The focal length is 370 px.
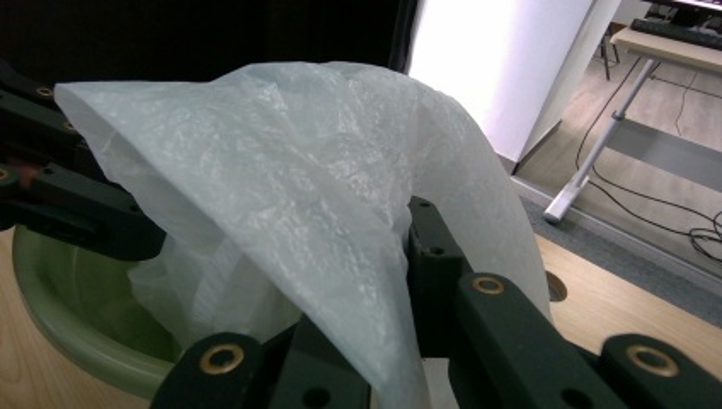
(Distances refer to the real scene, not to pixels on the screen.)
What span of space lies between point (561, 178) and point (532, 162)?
15.9 centimetres

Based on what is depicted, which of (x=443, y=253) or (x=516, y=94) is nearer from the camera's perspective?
(x=443, y=253)

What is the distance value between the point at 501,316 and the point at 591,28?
1.95 m

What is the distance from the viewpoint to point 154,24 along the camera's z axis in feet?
3.62

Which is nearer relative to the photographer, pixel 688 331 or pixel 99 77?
pixel 688 331

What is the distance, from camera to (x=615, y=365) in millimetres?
53

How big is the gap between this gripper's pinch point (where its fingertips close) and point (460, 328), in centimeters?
4.7

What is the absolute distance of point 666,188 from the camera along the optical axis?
193.2cm

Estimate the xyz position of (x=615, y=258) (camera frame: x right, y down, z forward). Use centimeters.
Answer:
(101.6, 21.6, 146.2)

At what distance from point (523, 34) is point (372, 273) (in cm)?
174.0

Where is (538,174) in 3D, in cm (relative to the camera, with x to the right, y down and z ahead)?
(89.2, -14.6, 184.3)

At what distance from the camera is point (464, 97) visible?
177.8cm

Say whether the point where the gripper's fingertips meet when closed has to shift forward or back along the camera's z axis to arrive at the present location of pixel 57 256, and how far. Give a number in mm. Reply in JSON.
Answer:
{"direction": "forward", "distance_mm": 40}

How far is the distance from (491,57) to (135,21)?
1.35 metres

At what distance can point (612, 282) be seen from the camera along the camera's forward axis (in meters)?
0.45

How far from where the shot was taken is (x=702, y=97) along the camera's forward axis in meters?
3.23

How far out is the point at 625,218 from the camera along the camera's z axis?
1.67 metres

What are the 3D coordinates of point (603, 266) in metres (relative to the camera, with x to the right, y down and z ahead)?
(0.941, 0.242, 1.421)

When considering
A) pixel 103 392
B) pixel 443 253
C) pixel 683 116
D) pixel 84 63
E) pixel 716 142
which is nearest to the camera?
pixel 443 253

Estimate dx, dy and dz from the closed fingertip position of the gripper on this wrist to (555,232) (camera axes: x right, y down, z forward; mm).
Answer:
(805, 112, 1421)

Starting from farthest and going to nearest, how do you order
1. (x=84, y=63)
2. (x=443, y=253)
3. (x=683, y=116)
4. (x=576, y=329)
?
(x=683, y=116) → (x=84, y=63) → (x=576, y=329) → (x=443, y=253)

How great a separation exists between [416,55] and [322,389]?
1.93m

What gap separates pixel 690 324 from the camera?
419mm

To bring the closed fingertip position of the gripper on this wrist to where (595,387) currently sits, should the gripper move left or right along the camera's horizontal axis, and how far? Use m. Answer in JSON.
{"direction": "right", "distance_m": 0.021}

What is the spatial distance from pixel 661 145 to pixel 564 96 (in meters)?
0.53

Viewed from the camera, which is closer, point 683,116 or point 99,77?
point 99,77

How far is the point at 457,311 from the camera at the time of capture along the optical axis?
0.07 m
